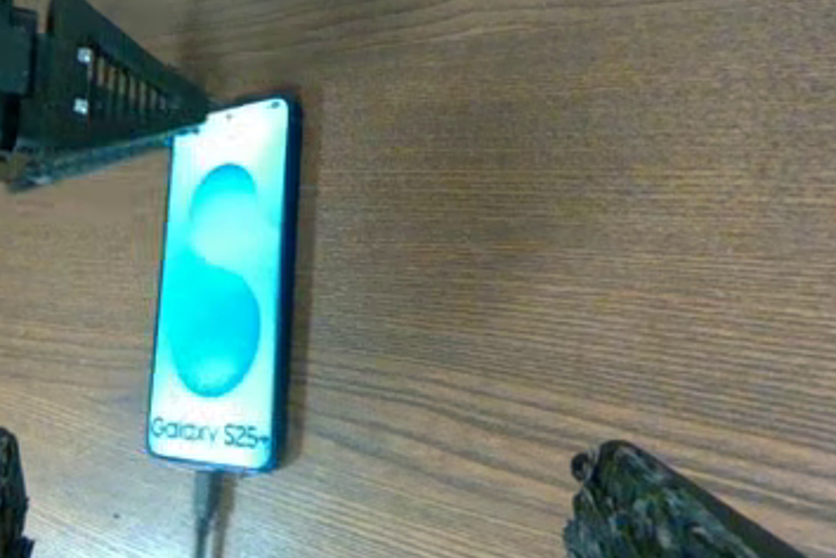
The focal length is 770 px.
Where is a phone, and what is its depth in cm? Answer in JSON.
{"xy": [216, 417], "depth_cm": 31.8}
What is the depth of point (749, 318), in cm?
21.9
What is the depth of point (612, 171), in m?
0.25
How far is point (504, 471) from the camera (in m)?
0.25
